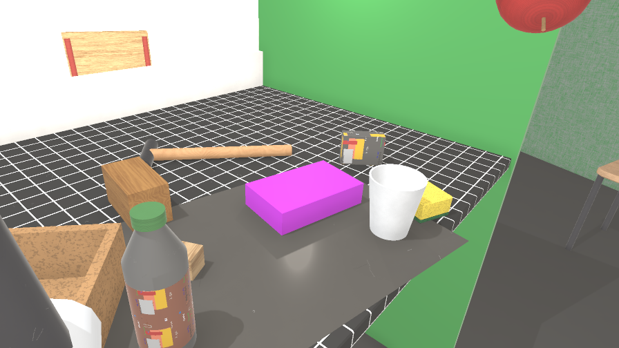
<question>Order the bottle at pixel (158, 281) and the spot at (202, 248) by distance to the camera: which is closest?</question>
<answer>The bottle at pixel (158, 281).</answer>
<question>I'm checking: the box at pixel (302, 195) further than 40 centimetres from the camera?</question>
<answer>Yes.</answer>
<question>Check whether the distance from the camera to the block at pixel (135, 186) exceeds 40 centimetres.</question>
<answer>Yes.</answer>
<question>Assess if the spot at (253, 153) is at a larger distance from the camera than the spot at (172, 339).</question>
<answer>Yes.</answer>
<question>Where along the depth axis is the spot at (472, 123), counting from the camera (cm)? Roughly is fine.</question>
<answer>96 centimetres.</answer>
